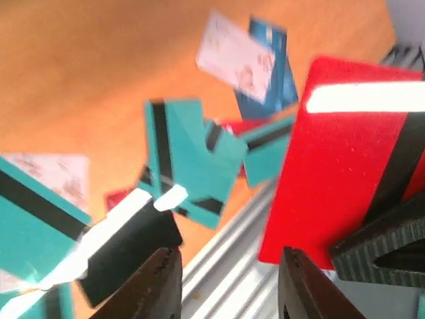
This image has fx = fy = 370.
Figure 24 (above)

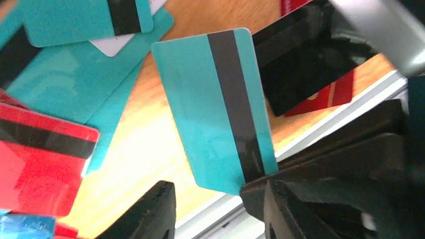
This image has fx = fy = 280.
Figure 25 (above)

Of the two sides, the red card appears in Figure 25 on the left.
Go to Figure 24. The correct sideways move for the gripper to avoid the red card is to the left.
